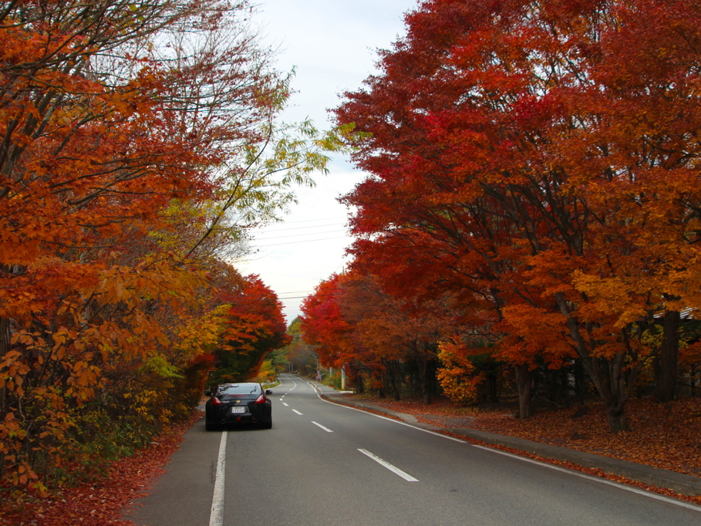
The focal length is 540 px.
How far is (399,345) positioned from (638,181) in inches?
774

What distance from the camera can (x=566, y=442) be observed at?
453 inches

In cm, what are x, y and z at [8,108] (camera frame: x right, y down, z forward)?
(-298, -135, 461)

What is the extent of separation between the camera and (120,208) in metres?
6.13

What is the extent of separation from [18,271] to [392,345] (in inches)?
831

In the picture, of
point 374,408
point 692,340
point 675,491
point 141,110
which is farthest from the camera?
point 374,408

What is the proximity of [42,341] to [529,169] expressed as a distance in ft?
28.0

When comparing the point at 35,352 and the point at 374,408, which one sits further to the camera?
the point at 374,408

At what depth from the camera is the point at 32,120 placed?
520 cm

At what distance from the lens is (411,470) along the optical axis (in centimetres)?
870

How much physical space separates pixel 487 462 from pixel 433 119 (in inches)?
251

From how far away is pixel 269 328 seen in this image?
40724 millimetres

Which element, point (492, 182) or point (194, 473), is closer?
point (194, 473)

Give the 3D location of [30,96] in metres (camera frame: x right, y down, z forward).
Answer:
(-3.55, -1.84, 5.86)

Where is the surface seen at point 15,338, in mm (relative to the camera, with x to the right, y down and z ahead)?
(-3081, 700, 4868)

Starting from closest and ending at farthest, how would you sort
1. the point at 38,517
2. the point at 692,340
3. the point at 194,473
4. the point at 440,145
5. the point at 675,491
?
1. the point at 38,517
2. the point at 675,491
3. the point at 194,473
4. the point at 440,145
5. the point at 692,340

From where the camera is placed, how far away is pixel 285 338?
148ft

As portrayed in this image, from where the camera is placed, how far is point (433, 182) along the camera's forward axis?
1183 cm

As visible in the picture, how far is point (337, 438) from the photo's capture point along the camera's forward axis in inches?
518

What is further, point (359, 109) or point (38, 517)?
point (359, 109)

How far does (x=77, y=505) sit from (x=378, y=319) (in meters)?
20.2

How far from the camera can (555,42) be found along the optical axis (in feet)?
32.7

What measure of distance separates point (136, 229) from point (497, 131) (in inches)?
288
